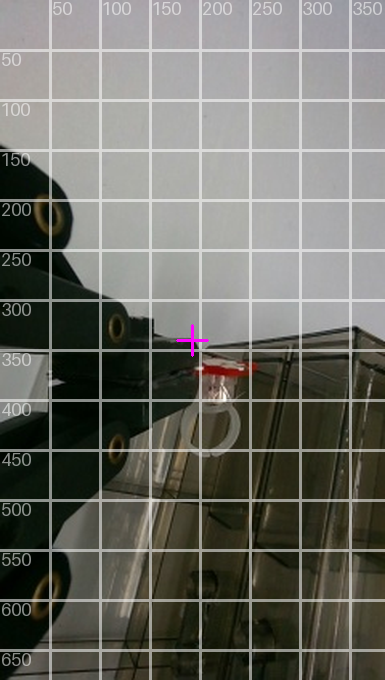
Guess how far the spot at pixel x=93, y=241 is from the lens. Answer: About 18 cm from the camera.
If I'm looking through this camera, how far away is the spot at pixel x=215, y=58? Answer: About 23 cm.
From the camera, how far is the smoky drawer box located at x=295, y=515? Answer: I'd estimate 12 cm.
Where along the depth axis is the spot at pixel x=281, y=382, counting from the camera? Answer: It's 14 cm away.
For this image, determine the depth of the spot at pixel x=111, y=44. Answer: 20 cm or so.
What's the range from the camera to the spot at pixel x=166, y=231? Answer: 20 cm from the camera.
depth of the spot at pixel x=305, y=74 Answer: Somewhere near 28 cm.
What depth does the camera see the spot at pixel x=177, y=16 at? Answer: It's about 22 cm away.
